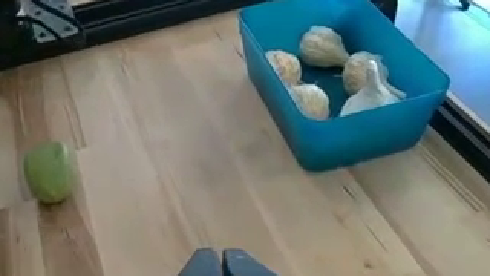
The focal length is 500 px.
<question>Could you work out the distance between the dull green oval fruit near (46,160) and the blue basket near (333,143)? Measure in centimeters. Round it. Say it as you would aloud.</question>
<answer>twenty-four centimetres</answer>
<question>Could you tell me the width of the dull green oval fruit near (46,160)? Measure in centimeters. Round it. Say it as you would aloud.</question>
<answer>four centimetres</answer>
